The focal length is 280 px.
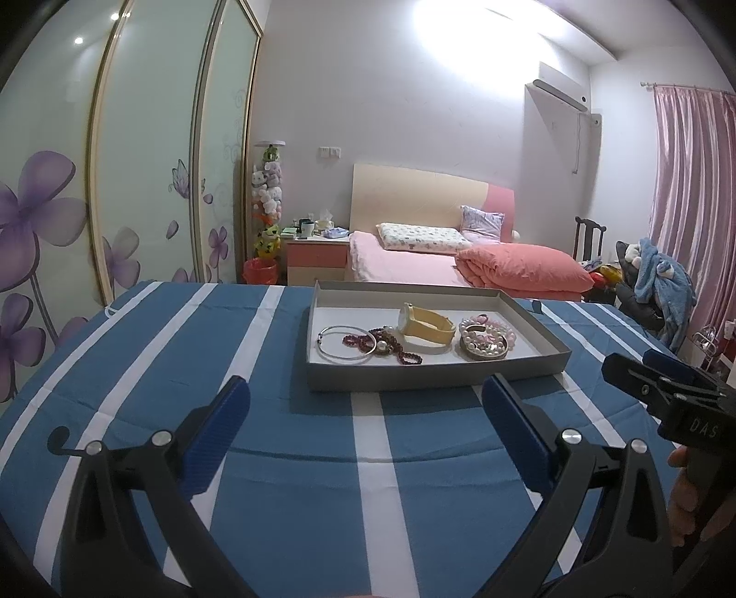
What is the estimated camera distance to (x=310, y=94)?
1.80 meters

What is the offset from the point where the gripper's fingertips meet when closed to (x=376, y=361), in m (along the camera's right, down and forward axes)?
(0.012, 0.035, 0.185)

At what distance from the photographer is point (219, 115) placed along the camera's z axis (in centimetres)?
130.5

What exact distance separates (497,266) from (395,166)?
1362mm

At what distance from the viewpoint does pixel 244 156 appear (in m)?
1.88

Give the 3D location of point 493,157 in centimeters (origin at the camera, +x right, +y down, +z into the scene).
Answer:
(115.0, -130.1, 214.9)

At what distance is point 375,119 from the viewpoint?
1.95 metres

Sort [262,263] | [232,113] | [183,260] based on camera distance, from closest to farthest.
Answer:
[183,260] < [232,113] < [262,263]

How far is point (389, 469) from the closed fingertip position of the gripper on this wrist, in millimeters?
114

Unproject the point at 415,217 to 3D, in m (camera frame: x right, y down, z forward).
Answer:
(0.398, -0.678, 2.240)

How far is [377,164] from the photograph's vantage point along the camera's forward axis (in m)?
2.11

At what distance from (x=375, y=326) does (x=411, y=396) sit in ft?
0.46

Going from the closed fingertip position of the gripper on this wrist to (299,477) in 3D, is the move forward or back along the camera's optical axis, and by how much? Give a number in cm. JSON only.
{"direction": "forward", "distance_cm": 4.4}

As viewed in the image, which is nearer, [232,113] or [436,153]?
[232,113]

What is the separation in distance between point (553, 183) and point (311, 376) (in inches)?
123.10

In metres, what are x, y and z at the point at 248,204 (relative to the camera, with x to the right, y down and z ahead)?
(-0.960, -0.778, 2.053)

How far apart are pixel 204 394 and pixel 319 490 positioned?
5.85 inches

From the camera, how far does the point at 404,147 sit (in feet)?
6.79

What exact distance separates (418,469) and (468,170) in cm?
251.5

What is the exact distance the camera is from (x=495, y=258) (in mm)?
1270

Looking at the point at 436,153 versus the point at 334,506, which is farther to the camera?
the point at 436,153

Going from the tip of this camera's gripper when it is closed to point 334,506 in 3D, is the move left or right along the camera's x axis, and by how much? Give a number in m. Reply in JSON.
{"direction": "left", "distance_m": 0.022}

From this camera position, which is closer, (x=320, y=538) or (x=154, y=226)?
(x=320, y=538)

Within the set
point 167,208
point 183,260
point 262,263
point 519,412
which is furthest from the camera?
point 262,263

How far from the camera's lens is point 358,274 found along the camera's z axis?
1.54m

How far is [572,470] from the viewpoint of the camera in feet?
0.16

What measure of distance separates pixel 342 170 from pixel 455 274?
1.25 metres
